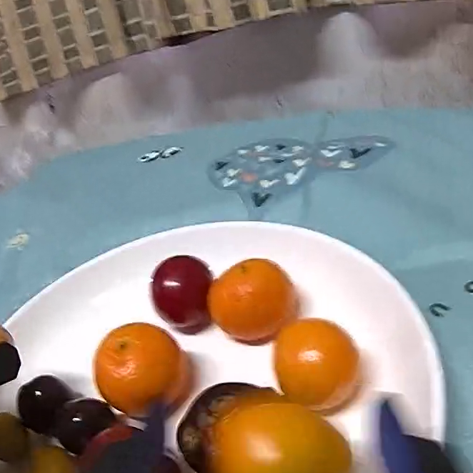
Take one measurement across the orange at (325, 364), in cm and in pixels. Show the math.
Physical span: about 3.5 cm
Opposite edges: (274, 364), (359, 364)
Apparent span = 359 - 274 = 85 px
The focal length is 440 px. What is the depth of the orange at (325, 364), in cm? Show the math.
Depth = focal length * physical span / apparent span = 440 * 3.5 / 85 = 18.1 cm
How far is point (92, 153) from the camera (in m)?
0.554
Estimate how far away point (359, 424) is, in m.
0.175
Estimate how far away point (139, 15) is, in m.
0.678
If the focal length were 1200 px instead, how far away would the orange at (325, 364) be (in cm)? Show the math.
Depth = focal length * physical span / apparent span = 1200 * 3.5 / 85 = 49.4 cm
